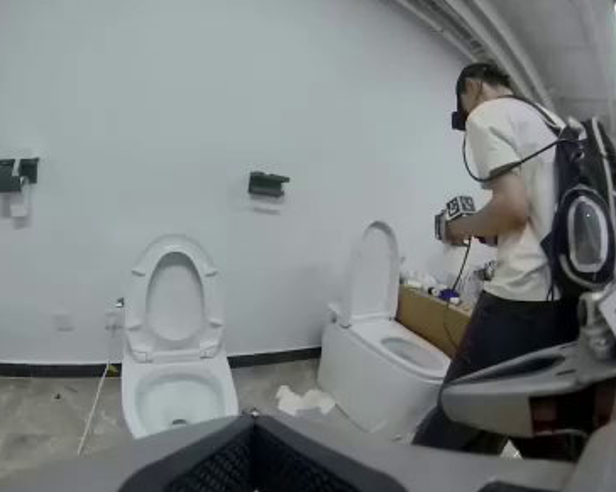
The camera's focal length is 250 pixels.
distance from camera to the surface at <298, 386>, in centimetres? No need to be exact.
129 centimetres

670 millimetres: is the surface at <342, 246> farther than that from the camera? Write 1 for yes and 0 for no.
1

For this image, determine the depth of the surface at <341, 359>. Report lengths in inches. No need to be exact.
47 inches

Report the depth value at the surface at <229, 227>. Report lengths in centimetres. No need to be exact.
117 centimetres

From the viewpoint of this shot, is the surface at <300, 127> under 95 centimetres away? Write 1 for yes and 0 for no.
0

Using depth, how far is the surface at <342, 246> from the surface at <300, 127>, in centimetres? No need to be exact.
70 centimetres

